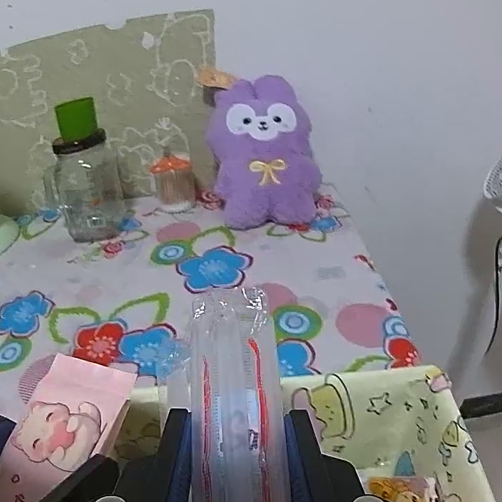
The purple plush is where the bin at (419, 416) has to end up. Which way does it move, left or right? Answer: Left.
Would a finger opening of 20 cm be wide enough for the purple plush? Answer: Yes.
When the bin at (419, 416) is the comparison point, does the purple plush sit closer to the camera or farther from it? Answer: Farther.
For moving the bin at (419, 416) to the purple plush, state the direction in the image: up or down. Answer: Up.
